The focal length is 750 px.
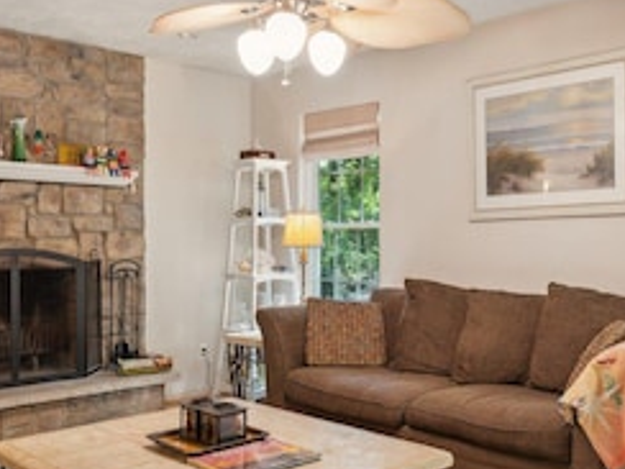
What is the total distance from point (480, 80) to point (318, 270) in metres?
2.08

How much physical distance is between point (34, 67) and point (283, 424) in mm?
3250

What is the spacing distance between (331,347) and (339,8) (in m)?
2.04

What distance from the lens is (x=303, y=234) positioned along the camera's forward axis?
5.02 m

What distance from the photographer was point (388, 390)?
11.9ft

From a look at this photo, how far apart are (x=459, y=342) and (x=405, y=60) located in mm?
1983

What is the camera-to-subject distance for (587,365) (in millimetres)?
2790

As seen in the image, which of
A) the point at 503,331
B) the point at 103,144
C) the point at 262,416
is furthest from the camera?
the point at 103,144

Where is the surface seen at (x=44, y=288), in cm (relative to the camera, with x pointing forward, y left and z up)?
(526, 167, -35)

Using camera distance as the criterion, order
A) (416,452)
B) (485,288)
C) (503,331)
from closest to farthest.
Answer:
(416,452), (503,331), (485,288)

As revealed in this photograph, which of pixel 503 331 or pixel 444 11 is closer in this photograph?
pixel 444 11

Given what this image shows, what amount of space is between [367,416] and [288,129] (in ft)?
9.03

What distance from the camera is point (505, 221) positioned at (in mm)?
4252

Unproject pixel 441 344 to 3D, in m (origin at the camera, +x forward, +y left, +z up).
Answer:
(4.02, -0.71, -0.60)

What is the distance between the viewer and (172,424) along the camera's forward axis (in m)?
3.04

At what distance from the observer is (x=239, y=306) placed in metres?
6.01

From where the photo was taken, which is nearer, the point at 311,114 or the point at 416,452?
the point at 416,452

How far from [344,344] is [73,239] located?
2114 millimetres

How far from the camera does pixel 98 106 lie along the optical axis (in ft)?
17.8

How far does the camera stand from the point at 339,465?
2.45 meters

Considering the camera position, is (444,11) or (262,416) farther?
(262,416)

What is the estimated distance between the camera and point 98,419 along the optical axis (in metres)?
5.01

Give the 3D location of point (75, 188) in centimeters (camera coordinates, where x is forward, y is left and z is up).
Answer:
(534, 151, 31)
